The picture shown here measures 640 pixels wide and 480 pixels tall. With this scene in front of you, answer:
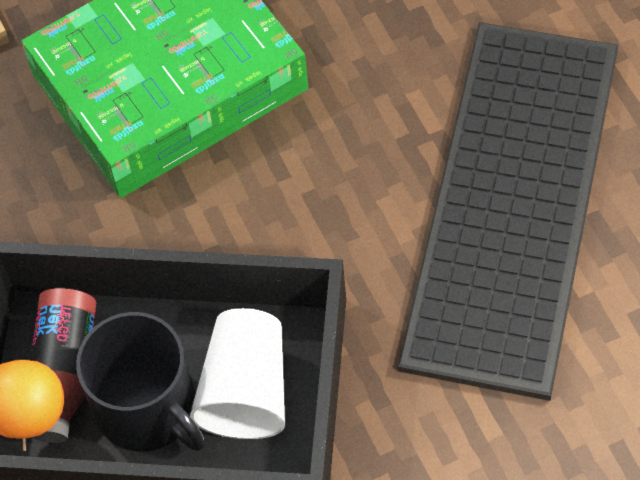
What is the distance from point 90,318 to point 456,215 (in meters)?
0.329

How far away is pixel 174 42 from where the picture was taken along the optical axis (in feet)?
5.350

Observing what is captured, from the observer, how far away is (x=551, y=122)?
1.621m

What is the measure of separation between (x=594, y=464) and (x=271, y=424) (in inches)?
10.49

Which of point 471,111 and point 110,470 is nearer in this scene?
point 110,470

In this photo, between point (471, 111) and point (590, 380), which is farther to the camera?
point (471, 111)

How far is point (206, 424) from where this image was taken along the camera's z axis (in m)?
1.492

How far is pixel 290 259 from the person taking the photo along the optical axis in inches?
59.05

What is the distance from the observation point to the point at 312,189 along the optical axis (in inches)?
63.68

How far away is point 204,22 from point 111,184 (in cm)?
16.9

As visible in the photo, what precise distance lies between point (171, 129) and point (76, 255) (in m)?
0.151

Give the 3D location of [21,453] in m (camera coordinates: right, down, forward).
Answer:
(-0.249, 0.178, 1.508)

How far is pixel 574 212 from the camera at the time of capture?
157.3 centimetres

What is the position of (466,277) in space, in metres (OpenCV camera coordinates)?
(0.125, 0.032, 1.548)

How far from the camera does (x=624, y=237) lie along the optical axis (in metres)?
1.578

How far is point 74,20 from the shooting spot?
5.408 feet
